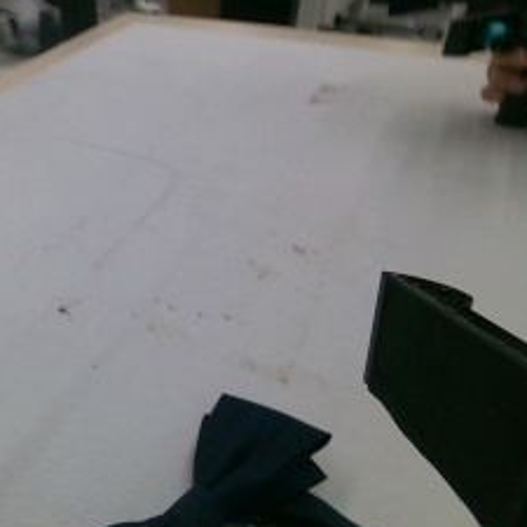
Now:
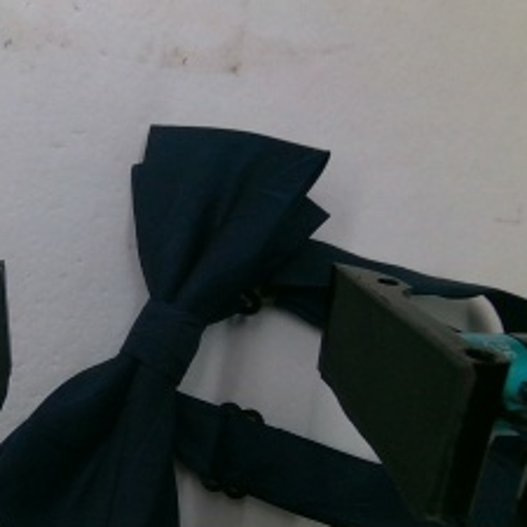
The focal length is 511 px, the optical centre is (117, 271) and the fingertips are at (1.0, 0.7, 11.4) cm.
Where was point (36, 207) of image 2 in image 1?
[135, 418]
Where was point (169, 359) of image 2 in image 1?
[197, 525]
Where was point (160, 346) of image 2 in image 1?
[193, 513]
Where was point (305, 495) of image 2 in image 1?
out of view
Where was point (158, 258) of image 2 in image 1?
[206, 464]
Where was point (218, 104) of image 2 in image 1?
[269, 397]
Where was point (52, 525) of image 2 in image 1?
out of view
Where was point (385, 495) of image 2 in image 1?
out of view
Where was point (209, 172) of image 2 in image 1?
[252, 427]
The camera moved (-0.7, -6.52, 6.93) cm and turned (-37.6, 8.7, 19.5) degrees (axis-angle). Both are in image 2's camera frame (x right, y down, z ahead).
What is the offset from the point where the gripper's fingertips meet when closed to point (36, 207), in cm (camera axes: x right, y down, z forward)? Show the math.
In image 1: (135, 418)
Lens distortion: small
With the camera's turn undone = (135, 418) rotated by (37.6, -8.7, -19.5) degrees = (45, 74)
Disparity in y = 74 - 207 = -133 px
Pixels from centre = 74 - 271 = -197 px
Depth = (focal length * move down - pixels from centre * move ahead) / disparity = (511 * (-6.52) - (-197) * 6.93) / (-133) = (-3331.72 - (-1365.21)) / (-133) = -1966.51 / (-133) = 14.8 cm
Right of the camera = (x - centre x) * depth / focal length = (36 - 117) * 14.8 / 511 = -2.3 cm
Down from the camera = (y - centre y) * depth / focal length = (207 - 271) * 14.8 / 511 = -1.9 cm
Offset = (right, down, depth) - fingertips = (-2.3, -1.9, 14.8) - (1.0, 0.7, 11.4) = (-3.3, -2.6, 3.4) cm
Between the fingers? no
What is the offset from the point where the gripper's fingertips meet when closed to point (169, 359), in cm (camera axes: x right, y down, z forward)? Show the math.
In image 1: (197, 525)
Lens distortion: small
With the camera's turn undone = (197, 525) rotated by (37.6, -8.7, -19.5) degrees = (132, 150)
Disparity in y = 150 - 359 = -209 px
Pixels from centre = 150 - 271 = -121 px
Depth = (focal length * move down - pixels from centre * move ahead) / disparity = (511 * (-6.52) - (-121) * 6.93) / (-209) = (-3331.72 - (-838.53)) / (-209) = -2493.19 / (-209) = 11.9 cm
Right of the camera = (x - centre x) * depth / focal length = (169 - 117) * 11.9 / 511 = 1.2 cm
Down from the camera = (y - centre y) * depth / focal length = (359 - 271) * 11.9 / 511 = 2.0 cm
Offset = (right, down, depth) - fingertips = (1.2, 2.0, 11.9) - (1.0, 0.7, 11.4) = (0.2, 1.3, 0.5) cm
Between the fingers? maybe
